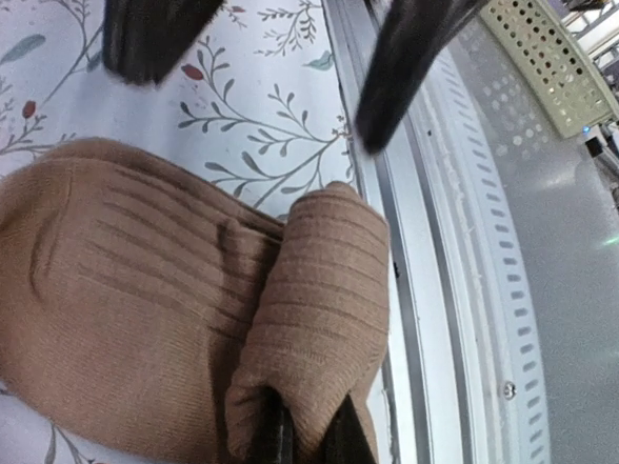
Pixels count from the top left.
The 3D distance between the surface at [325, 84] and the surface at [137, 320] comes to 14 centimetres.
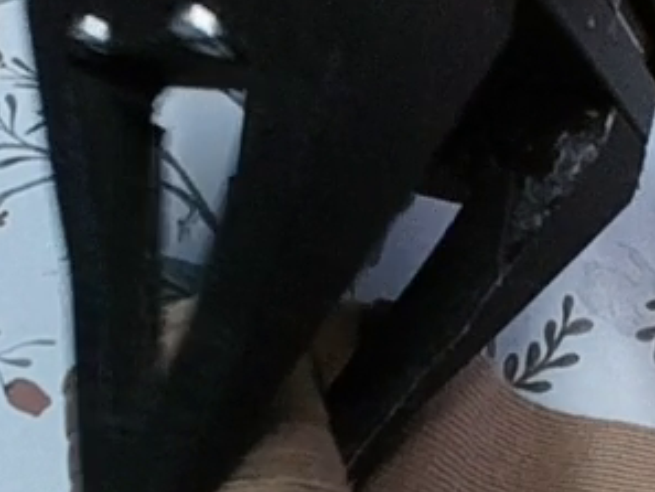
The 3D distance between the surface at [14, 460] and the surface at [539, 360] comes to 10 centimetres.
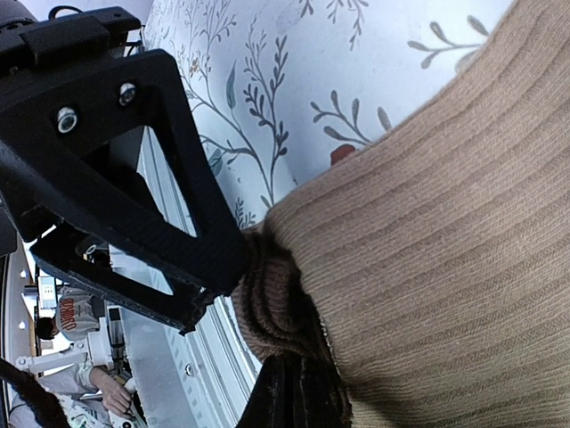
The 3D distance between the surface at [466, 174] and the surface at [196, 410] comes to 24 centimetres.
